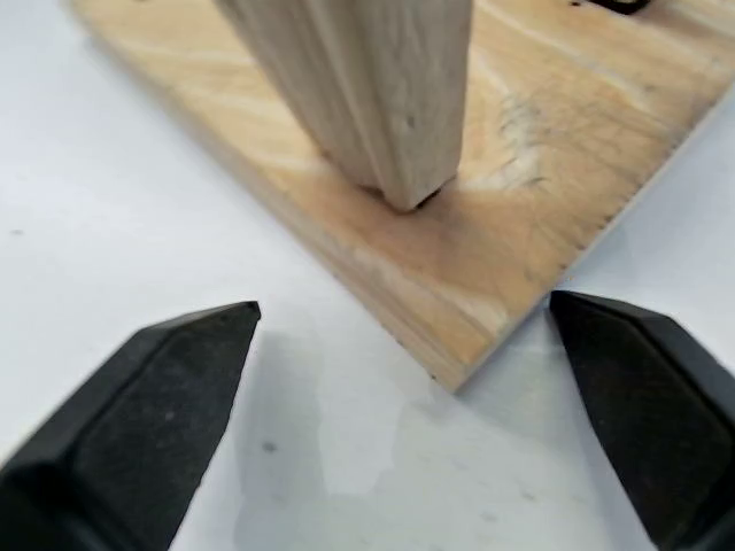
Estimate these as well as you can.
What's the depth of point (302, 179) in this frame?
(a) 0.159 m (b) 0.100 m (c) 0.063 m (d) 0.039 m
(b)
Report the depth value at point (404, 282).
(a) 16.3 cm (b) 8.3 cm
(b)
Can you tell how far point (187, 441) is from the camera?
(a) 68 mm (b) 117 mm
(a)
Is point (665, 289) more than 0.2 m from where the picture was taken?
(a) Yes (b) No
(b)
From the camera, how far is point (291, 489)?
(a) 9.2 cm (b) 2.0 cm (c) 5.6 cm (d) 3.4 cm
(a)
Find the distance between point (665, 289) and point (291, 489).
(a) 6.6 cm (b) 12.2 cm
(b)
